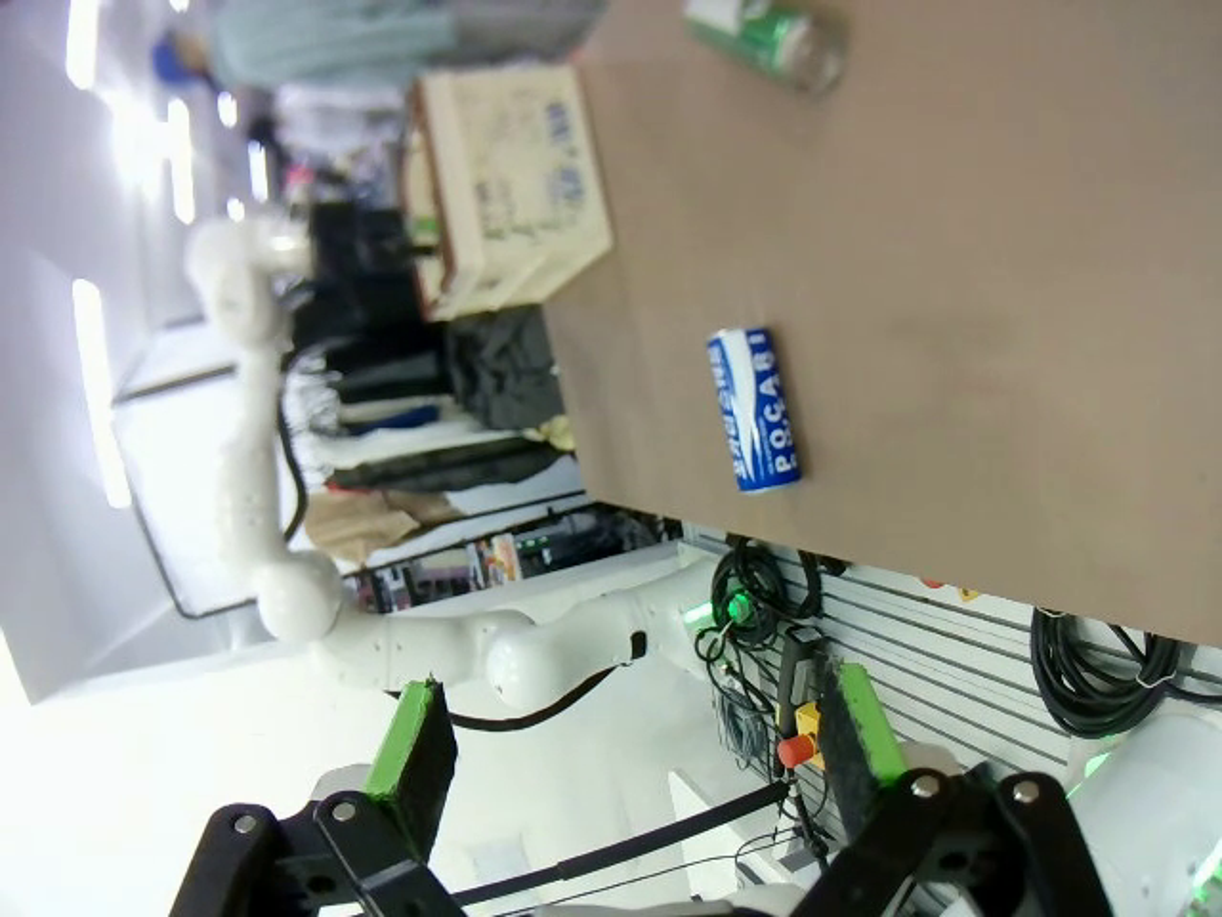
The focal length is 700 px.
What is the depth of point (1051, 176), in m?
0.276
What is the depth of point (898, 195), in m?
0.384
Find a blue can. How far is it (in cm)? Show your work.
Location: (755, 405)
Edge pixels: (736, 329), (771, 490)
Size in the image = sqrt((771 - 736)^2 + (490 - 329)^2) = 165 px
Physical size ≈ 13.1 cm
Distance = focal length * physical size / size in the image = 700 * 13.1 / 165 = 55.6 cm
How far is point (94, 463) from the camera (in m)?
1.945
